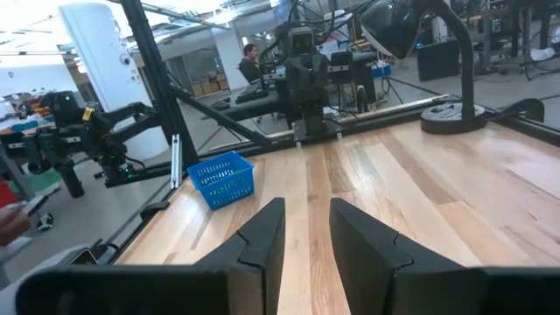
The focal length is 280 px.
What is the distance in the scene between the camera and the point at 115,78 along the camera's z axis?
3394 millimetres

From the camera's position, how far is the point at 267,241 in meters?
0.070

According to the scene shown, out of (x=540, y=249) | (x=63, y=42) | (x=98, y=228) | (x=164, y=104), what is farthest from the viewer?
(x=63, y=42)

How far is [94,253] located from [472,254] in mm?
512

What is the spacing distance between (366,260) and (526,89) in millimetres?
3915

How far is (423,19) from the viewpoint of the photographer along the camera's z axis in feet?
1.728

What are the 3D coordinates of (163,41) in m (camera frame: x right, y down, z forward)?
(-1.726, -1.725, 4.152)

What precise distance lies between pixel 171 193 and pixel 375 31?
56.2 cm

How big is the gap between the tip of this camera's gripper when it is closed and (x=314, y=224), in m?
0.322

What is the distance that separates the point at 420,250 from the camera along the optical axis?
2.58 inches

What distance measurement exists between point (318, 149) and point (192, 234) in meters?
0.361

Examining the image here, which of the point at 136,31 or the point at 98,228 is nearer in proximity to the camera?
the point at 136,31

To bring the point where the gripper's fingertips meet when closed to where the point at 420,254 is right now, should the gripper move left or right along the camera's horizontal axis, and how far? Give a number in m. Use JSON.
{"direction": "right", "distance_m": 0.021}

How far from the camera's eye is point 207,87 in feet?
14.347

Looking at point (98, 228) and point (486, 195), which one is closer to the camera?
point (486, 195)

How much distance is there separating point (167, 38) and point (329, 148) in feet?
13.991

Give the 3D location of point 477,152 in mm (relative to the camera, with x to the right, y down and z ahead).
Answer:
(343, -11, 491)

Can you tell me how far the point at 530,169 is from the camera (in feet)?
1.337

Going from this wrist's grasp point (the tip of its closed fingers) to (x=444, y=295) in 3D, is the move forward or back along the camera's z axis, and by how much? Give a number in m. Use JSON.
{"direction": "back", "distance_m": 0.066}

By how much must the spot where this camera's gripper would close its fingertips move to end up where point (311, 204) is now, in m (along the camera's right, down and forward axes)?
(0.040, 0.057, 0.364)

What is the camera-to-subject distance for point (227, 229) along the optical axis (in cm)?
46.3

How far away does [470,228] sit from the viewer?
332 millimetres

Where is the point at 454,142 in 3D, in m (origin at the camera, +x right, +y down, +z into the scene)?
(0.338, -0.032, 0.548)

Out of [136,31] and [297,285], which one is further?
[136,31]

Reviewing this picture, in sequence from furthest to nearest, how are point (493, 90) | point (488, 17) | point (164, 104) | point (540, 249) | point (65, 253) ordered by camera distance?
point (488, 17)
point (493, 90)
point (164, 104)
point (65, 253)
point (540, 249)

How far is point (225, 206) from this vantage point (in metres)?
0.541

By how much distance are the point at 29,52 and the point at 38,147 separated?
176.60 inches
